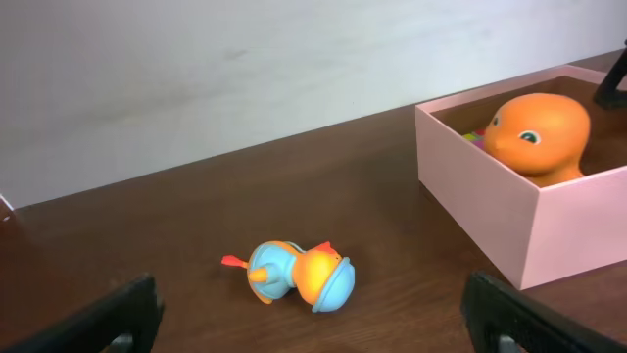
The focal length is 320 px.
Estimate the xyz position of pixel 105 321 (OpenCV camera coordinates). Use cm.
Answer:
(-4.7, 3.3, 7.1)

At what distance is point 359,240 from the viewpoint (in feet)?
1.148

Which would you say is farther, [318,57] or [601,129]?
[318,57]

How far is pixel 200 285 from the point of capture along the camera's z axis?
1.127 ft

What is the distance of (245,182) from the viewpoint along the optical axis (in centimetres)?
51.1

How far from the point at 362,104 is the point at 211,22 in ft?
0.997

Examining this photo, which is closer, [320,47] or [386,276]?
[386,276]

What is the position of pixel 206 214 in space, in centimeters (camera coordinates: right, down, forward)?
(-15.7, 5.3, 45.8)

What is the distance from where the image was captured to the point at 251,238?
39.2 cm

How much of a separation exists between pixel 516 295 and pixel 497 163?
0.191 m

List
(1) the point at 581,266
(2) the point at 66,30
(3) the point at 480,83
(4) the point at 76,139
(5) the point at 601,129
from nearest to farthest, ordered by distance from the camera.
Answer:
(1) the point at 581,266 < (5) the point at 601,129 < (2) the point at 66,30 < (4) the point at 76,139 < (3) the point at 480,83

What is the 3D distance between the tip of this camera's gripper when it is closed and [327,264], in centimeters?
18.0

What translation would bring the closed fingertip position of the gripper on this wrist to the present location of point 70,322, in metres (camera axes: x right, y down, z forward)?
(-0.050, -0.003, -0.029)

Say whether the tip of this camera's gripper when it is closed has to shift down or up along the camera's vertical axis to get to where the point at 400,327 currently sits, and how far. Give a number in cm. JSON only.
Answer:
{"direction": "down", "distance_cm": 8.8}

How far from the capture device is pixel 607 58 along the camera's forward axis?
24.07 inches

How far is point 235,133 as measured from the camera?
61.2 centimetres

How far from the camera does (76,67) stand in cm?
51.6

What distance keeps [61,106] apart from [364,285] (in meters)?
0.585

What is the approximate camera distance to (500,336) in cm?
8.0

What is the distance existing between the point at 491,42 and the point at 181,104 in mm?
588

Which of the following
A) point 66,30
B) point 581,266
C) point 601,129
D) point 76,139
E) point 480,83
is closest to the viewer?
point 581,266

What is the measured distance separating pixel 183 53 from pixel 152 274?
1.176ft

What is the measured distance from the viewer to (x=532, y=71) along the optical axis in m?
0.638

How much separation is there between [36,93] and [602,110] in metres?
0.797

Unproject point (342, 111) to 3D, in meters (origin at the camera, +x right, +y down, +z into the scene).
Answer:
(0.053, -0.129, 0.621)

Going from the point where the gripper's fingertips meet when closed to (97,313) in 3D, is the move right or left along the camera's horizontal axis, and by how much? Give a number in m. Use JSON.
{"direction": "left", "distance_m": 0.048}

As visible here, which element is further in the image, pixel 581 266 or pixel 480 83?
pixel 480 83
